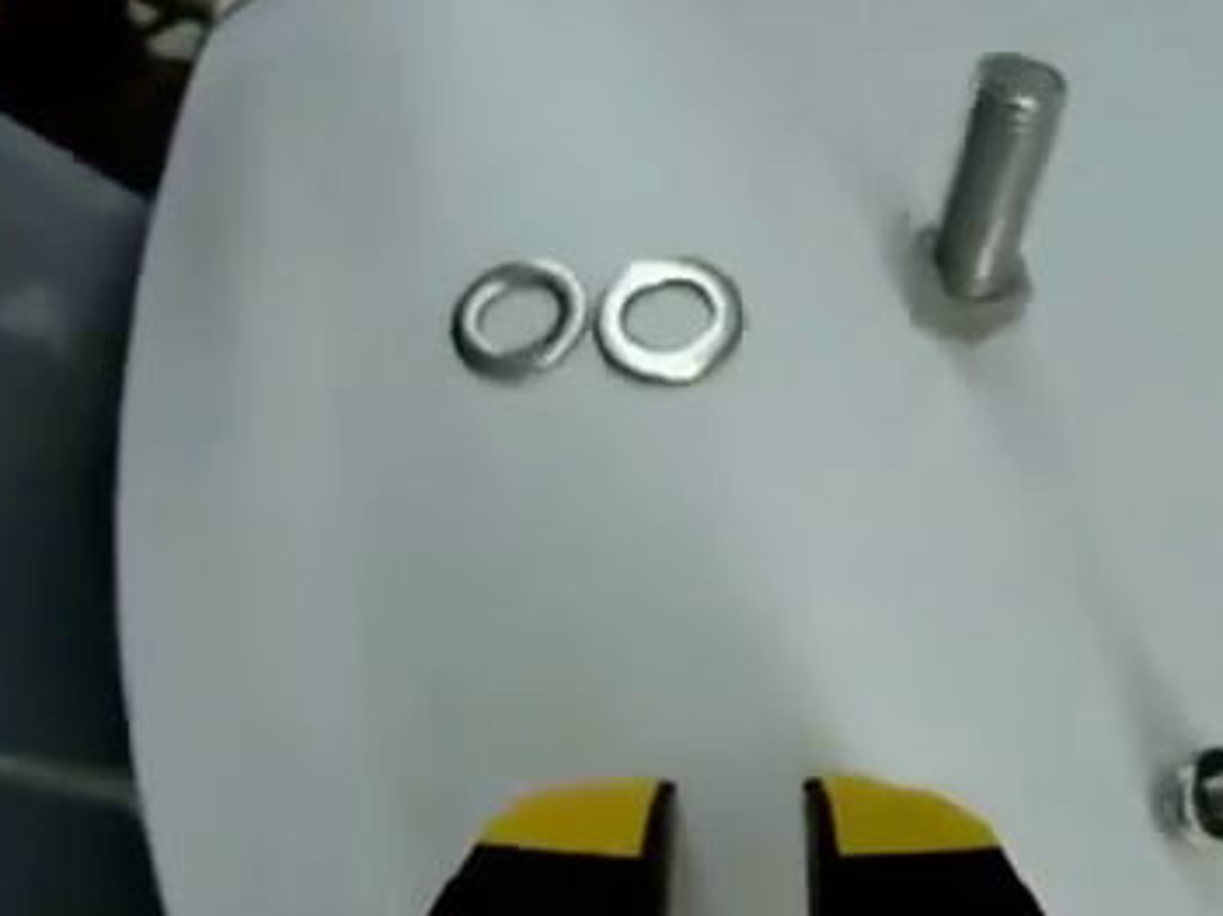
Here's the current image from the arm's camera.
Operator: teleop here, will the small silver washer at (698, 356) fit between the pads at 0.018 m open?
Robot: No
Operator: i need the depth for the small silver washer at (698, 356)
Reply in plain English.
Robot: The camera is separated from the small silver washer at (698, 356) by 0.171 m.
